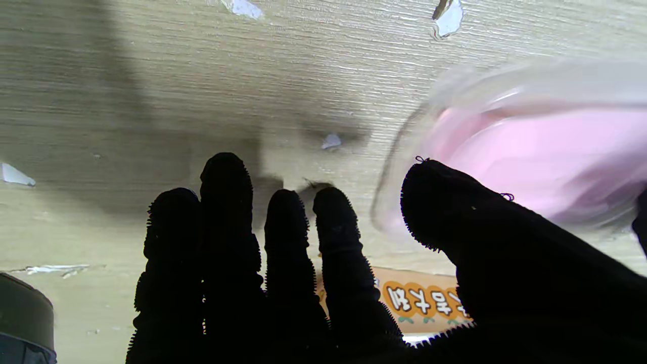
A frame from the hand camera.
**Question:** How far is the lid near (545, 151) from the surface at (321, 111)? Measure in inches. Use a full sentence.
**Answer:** Going straight from the lid near (545, 151) to the surface at (321, 111) covers 4.6 in.

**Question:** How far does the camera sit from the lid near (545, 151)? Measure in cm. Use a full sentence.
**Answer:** Seen from the camera, the lid near (545, 151) lies at a depth of 13.8 cm.

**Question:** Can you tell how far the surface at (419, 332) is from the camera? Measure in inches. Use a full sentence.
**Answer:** The surface at (419, 332) is at a depth of 7.6 in.

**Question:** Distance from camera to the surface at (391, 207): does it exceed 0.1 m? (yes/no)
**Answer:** Yes

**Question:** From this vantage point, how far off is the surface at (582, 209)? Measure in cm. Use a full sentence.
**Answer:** From the lens, the surface at (582, 209) is about 18.6 cm away.

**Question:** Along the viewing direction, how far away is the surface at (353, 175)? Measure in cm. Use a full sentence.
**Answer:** In this image, the depth of the surface at (353, 175) is roughly 13.7 cm.

